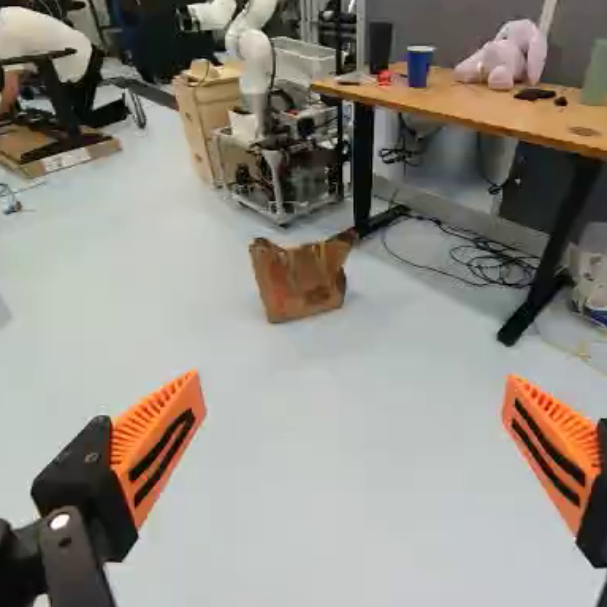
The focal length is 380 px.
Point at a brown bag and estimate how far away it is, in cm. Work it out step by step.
Pixel: (300, 281)
Endpoints: (257, 281), (344, 273)
Size in pixels = sqrt((344 - 257)**2 + (281 - 273)**2) = 87 px
True size ~ 31.7 cm
Depth = focal length * true size / size in pixels = 380 * 31.7 / 87 = 138.5 cm
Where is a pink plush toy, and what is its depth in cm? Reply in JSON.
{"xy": [507, 59], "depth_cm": 126.5}
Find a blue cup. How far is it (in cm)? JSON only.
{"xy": [420, 56], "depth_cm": 123.7}
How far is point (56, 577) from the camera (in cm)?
9.1
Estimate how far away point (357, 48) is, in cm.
191.2
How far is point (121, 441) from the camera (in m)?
0.132
